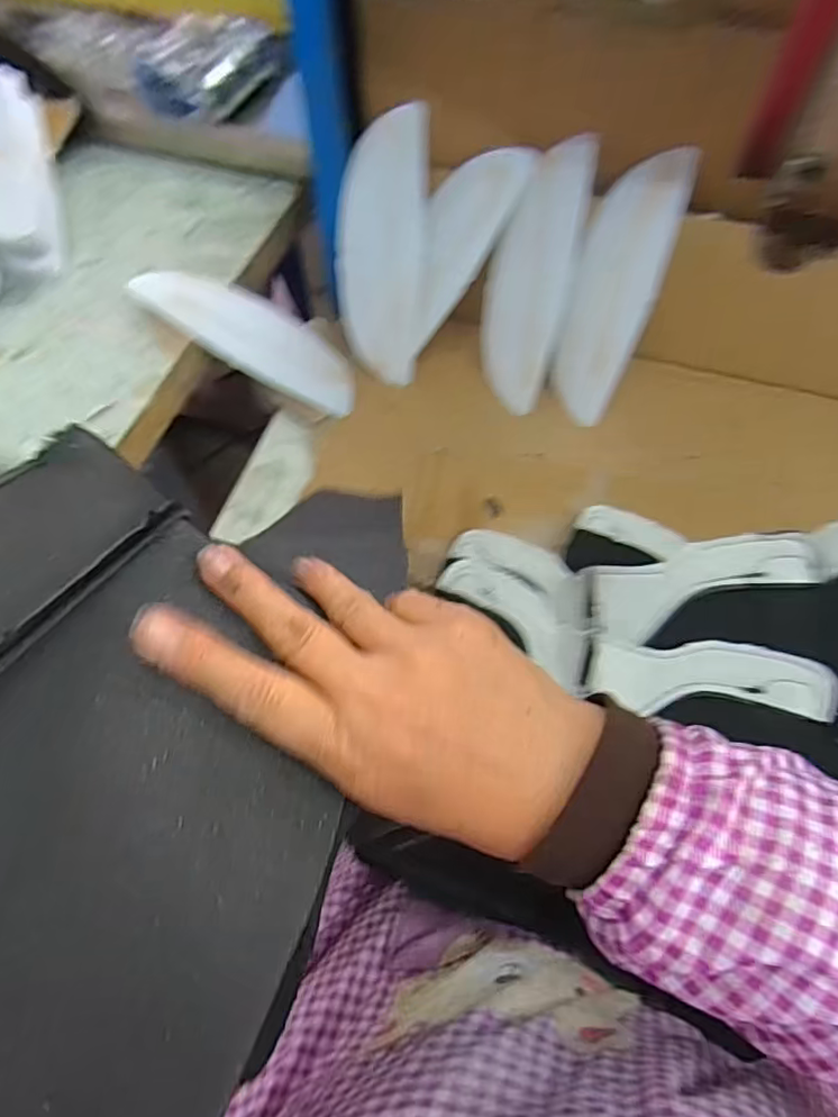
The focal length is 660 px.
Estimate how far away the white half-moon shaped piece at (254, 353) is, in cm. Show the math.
Opposite edges: (134, 277), (352, 409)
True size ~ 23.3 cm
Size in the image = sqrt((352 - 134)**2 + (409 - 277)**2) = 255 px
Distance from the camera = focal length * true size / size in the image = 660 * 23.3 / 255 = 60.3 cm
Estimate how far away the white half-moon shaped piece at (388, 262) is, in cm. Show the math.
Opposite edges: (400, 105), (388, 384)
True size ~ 24.4 cm
Size in the image = sqrt((400 - 388)**2 + (384 - 105)**2) = 279 px
Distance from the camera = focal length * true size / size in the image = 660 * 24.4 / 279 = 57.7 cm
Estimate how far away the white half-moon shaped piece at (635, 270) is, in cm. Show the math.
Opposite edges: (667, 151), (578, 425)
True size ~ 24.4 cm
Size in the image = sqrt((667 - 578)**2 + (425 - 151)**2) = 288 px
Distance from the camera = focal length * true size / size in the image = 660 * 24.4 / 288 = 55.9 cm
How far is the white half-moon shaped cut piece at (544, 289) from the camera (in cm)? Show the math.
Opposite edges: (583, 135), (507, 410)
True size ~ 24.9 cm
Size in the image = sqrt((583 - 507)**2 + (410 - 135)**2) = 285 px
Distance from the camera = focal length * true size / size in the image = 660 * 24.9 / 285 = 57.7 cm
